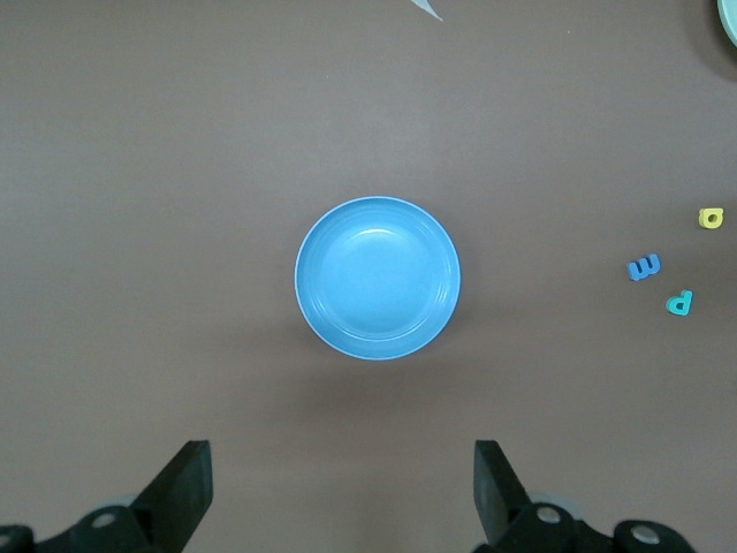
Input: I'd like to know the width of the blue plate. No need to be exact.
Output: 197mm.
Input: What's the range from the camera to the blue plate? No need to be exact.
Output: 550mm.
